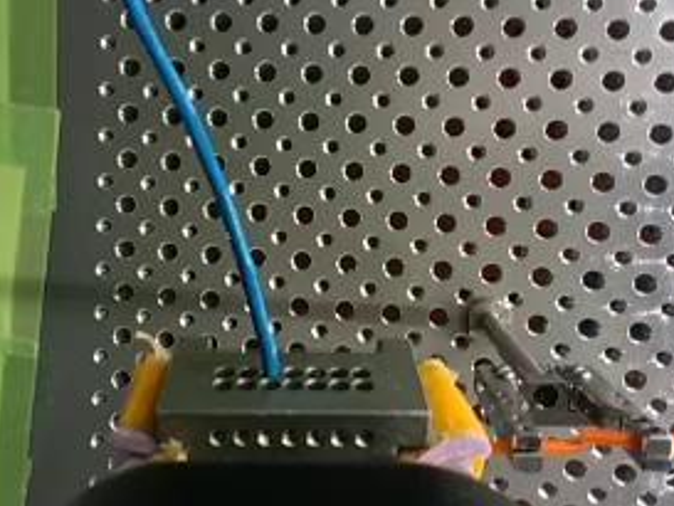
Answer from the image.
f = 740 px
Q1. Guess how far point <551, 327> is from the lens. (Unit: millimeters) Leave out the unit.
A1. 316

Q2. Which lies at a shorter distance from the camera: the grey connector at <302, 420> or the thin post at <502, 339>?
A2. grey connector

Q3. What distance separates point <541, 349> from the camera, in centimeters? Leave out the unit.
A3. 31.8

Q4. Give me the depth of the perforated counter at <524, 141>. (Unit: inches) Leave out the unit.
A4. 12.3

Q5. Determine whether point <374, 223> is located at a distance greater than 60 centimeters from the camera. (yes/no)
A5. no

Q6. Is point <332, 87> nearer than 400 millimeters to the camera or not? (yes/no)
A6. yes

